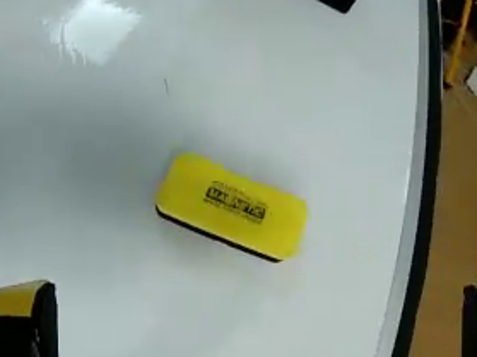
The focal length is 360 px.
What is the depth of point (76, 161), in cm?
26.4
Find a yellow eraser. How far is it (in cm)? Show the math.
Pixel: (207, 198)
Edges: (164, 178), (300, 237)
Size in pixels = √((300 − 164)² + (237 − 178)²) = 148 px
Physical size ≈ 11.1 cm
Depth = focal length × physical size ÷ size in pixels = 360 × 11.1 ÷ 148 = 27.0 cm
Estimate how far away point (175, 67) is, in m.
0.332
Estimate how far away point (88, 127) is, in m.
0.281
